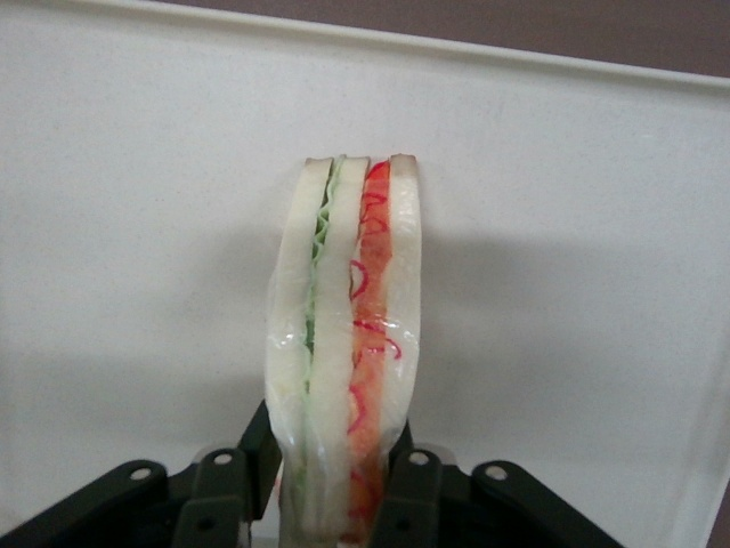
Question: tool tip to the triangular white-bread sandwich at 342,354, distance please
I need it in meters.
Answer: I'd put it at 0.046 meters.

